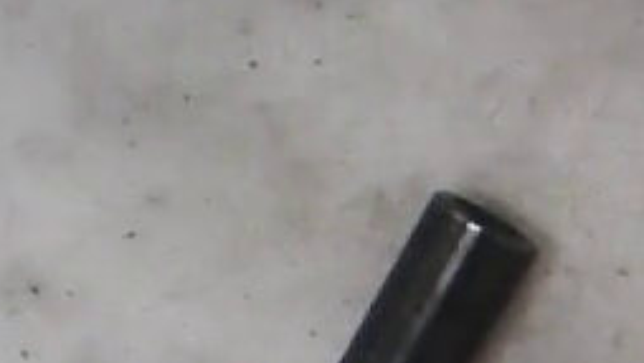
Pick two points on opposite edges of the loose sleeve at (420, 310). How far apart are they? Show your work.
Actual size ≈ 1.7 cm
Opposite edges: (381, 288), (483, 346)
Size in the image = √((483 − 381)² + (346 − 288)²) = 117 px
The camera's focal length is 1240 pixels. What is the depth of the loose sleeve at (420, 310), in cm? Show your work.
Distance from the camera = focal length × actual size ÷ size in the image = 1240 × 1.7 ÷ 117 = 18.0 cm
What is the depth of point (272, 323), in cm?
19.5
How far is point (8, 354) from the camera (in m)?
0.204
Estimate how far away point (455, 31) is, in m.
0.183
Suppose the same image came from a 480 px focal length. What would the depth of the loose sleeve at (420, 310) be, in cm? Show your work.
Distance from the camera = focal length × actual size ÷ size in the image = 480 × 1.7 ÷ 117 = 7.0 cm
